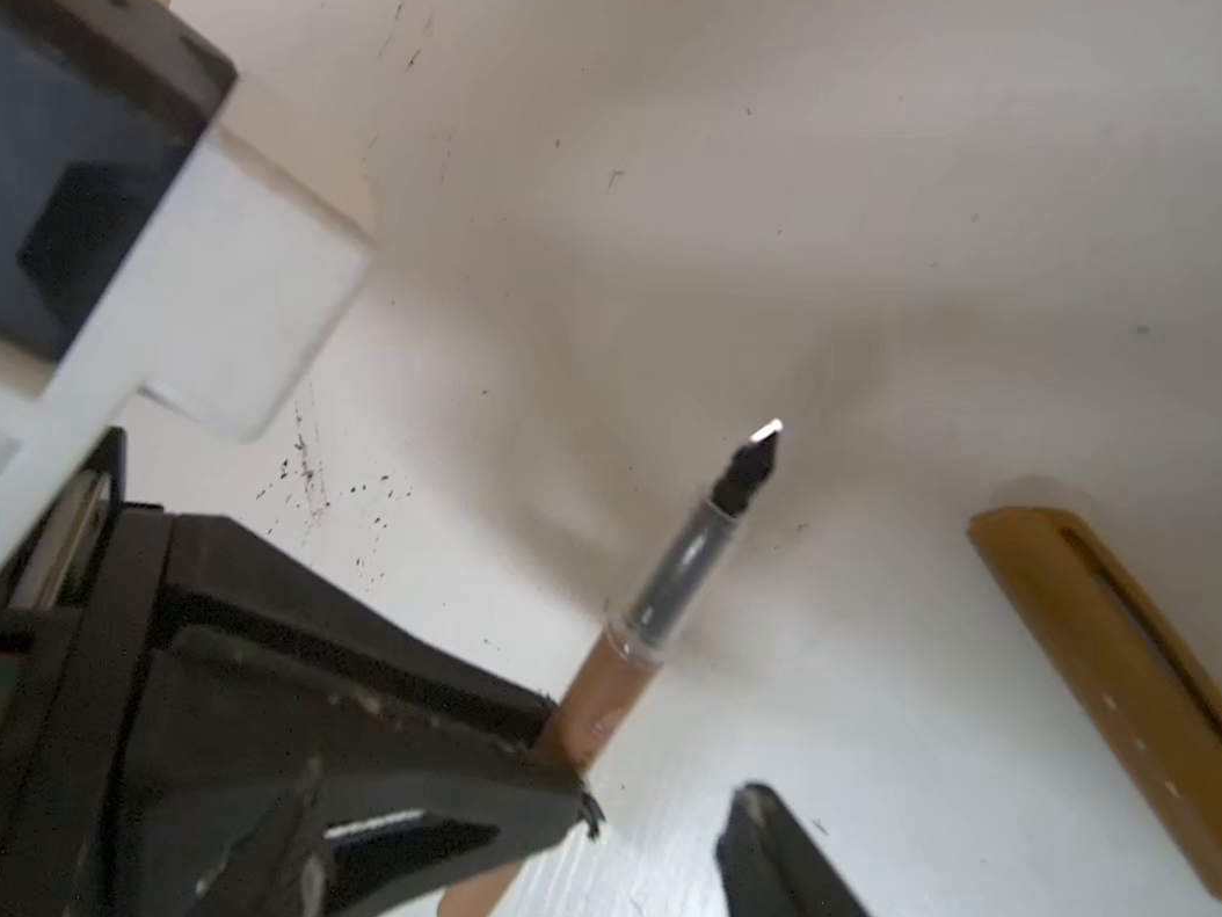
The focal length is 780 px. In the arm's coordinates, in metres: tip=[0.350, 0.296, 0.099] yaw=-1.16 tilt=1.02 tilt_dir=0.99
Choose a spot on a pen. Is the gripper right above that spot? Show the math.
Pen: pixel (661, 603)
Spot straight below the gripper: (809, 763)
Error right in the image ≈ -0.005 m
Error up in the image ≈ 0.027 m
Image right, in the arm's axes = (cos(yaw), sin(yaw)) = (cos(-1.16), sin(-1.16)) = (0.399, -0.917)
Image up, in the arm's axes = (-sin(yaw), cos(yaw)) = (0.917, 0.399)
Move = error right × image right + error up × image up = -0.005 × (0.399, -0.917) + 0.027 × (0.917, 0.399) = (0.023, 0.015) m
Goal = tip + move = (0.350, 0.296) + (0.023, 0.015) = (0.373, 0.311) m
Distance to move = √(0.023² + 0.015²) = 0.027 m
Lined up (within 0.02 m)? 0.027 ≥ 0.02, so no
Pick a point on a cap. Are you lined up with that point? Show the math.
Cap: pixel (1136, 699)
Spot straight below the gripper: (809, 763)
Error right in the image ≈ 0.057 m
Error up in the image ≈ 0.013 m
Image right, in the arm's axes = (cos(yaw), sin(yaw)) = (cos(-1.16), sin(-1.16)) = (0.399, -0.917)
Image up, in the arm's axes = (-sin(yaw), cos(yaw)) = (0.917, 0.399)
Move = error right × image right + error up × image up = 0.057 × (0.399, -0.917) + 0.013 × (0.917, 0.399) = (0.035, -0.047) m
Goal = tip + move = (0.350, 0.296) + (0.035, -0.047) = (0.385, 0.249) m
Distance to move = √(0.035² + (-0.047)²) = 0.059 m
Lined up (within 0.02 m)? 0.059 ≥ 0.02, so no
